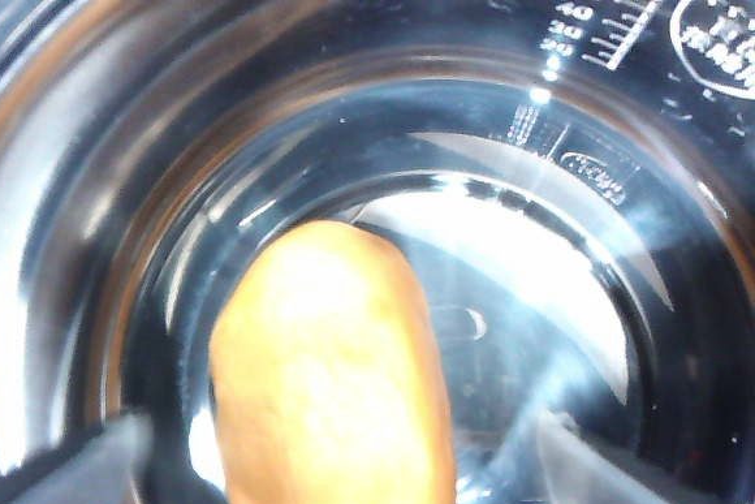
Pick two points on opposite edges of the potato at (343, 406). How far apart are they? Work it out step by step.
True size ≈ 5.1 cm
Opposite edges: (216, 427), (446, 390)
Size in the image = sqrt((446 - 216)^2 + (427 - 390)^2) = 233 px
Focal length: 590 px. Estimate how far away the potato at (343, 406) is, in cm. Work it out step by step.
Depth = focal length * true size / size in the image = 590 * 5.1 / 233 = 12.9 cm
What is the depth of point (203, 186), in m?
0.169
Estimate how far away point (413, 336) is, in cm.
12.4
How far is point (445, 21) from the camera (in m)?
0.142
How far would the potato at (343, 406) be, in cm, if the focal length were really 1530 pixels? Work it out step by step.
Depth = focal length * true size / size in the image = 1530 * 5.1 / 233 = 33.5 cm
